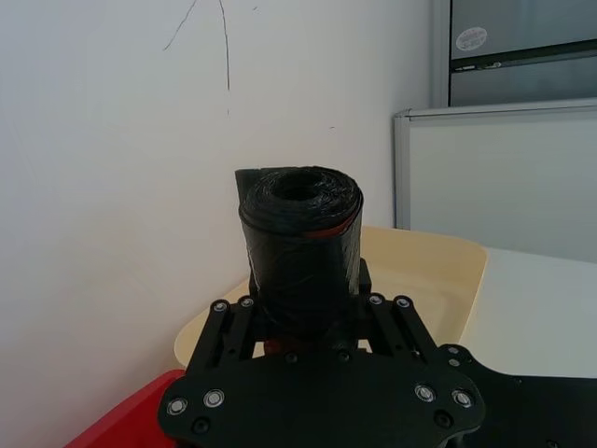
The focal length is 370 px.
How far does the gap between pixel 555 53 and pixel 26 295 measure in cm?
111.0

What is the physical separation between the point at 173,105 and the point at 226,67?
8.4 centimetres

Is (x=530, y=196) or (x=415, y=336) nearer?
(x=415, y=336)

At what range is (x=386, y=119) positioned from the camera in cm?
82.0

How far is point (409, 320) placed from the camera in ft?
0.465

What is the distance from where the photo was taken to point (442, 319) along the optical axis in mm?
436

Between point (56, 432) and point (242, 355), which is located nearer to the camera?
point (242, 355)

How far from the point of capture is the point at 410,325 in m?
0.140

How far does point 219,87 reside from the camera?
0.387 metres

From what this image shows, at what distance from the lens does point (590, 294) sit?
0.496 m

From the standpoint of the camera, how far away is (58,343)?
286mm

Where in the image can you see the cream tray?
(420,271)

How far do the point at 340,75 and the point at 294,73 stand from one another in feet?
0.473

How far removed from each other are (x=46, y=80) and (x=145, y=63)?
8.3 centimetres

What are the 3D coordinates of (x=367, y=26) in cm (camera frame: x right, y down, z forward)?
(12.7, -36.2, 66.3)

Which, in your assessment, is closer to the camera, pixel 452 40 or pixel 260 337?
pixel 260 337

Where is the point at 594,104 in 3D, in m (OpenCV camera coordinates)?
(0.567, -0.231, 0.694)

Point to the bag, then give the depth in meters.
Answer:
(300, 243), 0.120 meters

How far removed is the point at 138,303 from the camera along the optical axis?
344mm
